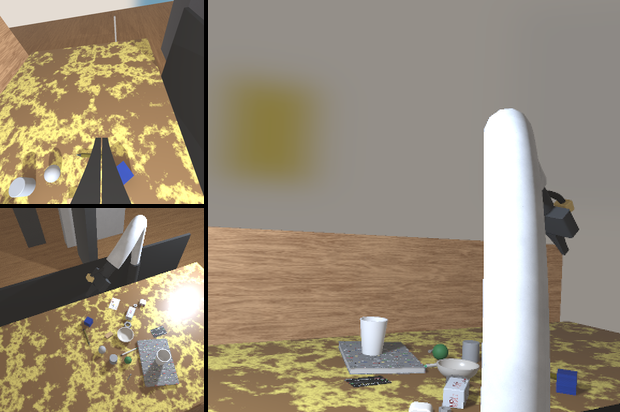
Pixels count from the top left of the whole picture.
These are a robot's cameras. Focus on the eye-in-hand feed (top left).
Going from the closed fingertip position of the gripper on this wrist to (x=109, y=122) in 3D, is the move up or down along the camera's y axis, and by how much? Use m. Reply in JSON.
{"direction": "down", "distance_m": 0.041}

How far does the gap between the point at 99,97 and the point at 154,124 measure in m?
0.235

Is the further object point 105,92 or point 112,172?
point 105,92

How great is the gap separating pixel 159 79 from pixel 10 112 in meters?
0.675

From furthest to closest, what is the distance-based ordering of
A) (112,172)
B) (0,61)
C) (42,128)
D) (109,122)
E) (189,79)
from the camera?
(0,61), (189,79), (42,128), (109,122), (112,172)

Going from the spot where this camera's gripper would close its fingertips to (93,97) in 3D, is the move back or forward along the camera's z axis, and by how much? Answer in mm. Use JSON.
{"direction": "forward", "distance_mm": 410}

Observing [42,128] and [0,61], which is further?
[0,61]

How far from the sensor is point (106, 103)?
466 mm

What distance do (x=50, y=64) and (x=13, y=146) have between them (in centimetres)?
48.6

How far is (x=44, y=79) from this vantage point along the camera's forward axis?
0.619 meters

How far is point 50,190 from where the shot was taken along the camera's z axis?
1.045 feet

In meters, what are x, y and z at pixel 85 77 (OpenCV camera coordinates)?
(-0.082, -0.124, 0.581)

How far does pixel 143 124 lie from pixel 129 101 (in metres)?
0.106

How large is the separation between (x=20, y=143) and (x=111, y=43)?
0.719 m

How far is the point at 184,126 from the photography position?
0.641 meters

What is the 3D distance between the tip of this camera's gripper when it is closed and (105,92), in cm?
42.3

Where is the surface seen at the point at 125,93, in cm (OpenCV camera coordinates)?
(9.7, -3.4, 48.0)

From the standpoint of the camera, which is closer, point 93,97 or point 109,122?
point 109,122

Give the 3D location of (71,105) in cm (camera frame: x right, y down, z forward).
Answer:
(-12.9, 1.5, 48.7)

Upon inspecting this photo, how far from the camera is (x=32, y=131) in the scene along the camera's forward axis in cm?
44.0

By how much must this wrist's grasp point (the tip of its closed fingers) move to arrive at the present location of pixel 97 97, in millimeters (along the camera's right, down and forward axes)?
(-19, -54, 409)

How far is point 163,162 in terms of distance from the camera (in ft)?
1.041

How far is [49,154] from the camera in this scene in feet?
1.241

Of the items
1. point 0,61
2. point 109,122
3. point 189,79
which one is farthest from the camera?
point 0,61

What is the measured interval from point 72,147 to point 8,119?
1.074ft

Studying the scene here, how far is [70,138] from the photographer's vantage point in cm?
39.9

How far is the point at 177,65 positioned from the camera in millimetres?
685
